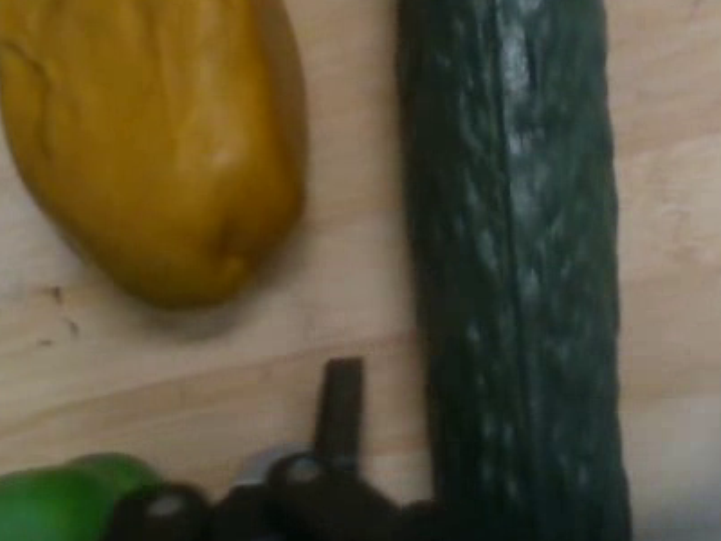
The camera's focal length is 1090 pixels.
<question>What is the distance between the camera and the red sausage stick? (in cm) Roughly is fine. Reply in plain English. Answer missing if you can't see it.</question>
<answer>missing</answer>
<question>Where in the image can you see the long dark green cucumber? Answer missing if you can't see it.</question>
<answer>column 511, row 137</answer>
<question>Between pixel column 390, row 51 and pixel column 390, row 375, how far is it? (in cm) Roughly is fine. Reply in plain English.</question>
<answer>The vector from pixel column 390, row 375 to pixel column 390, row 51 has a length of 7cm.</answer>
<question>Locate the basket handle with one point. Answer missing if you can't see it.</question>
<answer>missing</answer>
